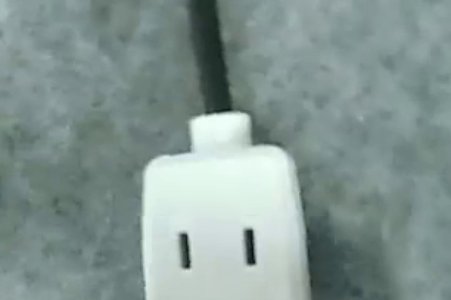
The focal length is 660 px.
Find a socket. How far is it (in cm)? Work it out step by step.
Pixel: (226, 283)
Edges: (143, 272), (308, 260)
Size in pixels = sqrt((308 - 143)^2 + (272 - 260)^2) = 165 px
True size ≈ 2.9 cm
Distance = focal length * true size / size in pixels = 660 * 2.9 / 165 = 11.6 cm
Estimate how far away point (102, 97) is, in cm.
14.3
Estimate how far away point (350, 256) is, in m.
0.134
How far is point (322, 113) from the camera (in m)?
0.132
